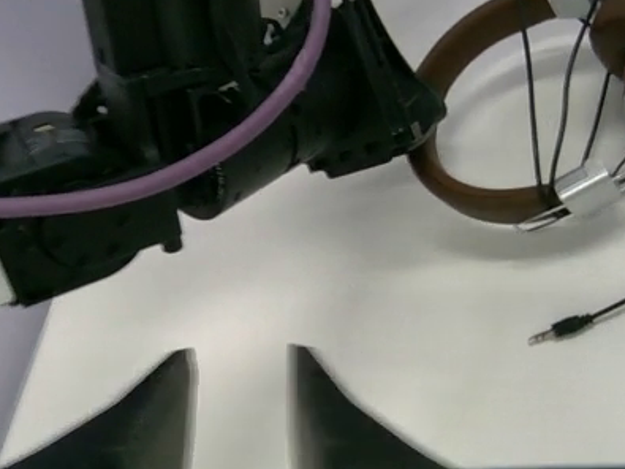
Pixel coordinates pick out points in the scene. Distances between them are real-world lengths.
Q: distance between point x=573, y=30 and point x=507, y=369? Around 23.5 cm, point to point.
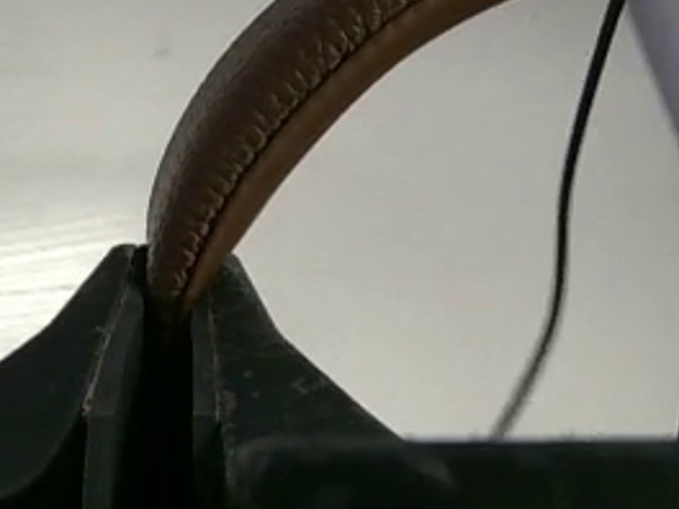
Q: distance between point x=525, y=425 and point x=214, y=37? Around 29.4 cm, point to point.
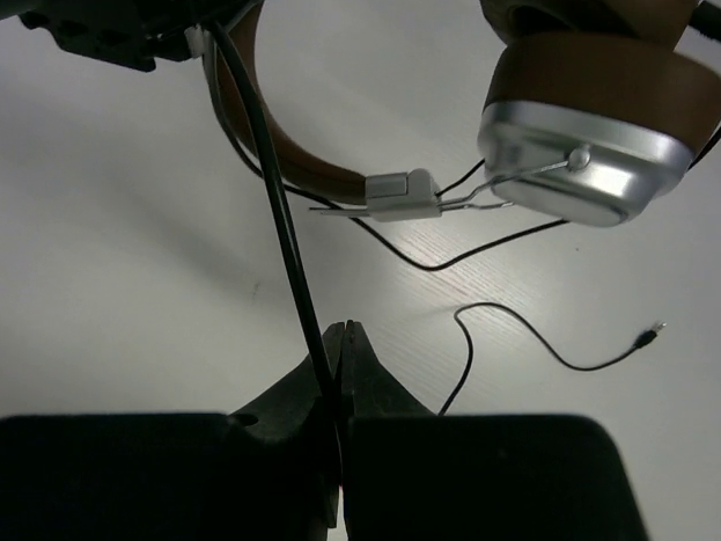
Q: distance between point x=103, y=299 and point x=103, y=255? Around 3.3 cm, point to point.
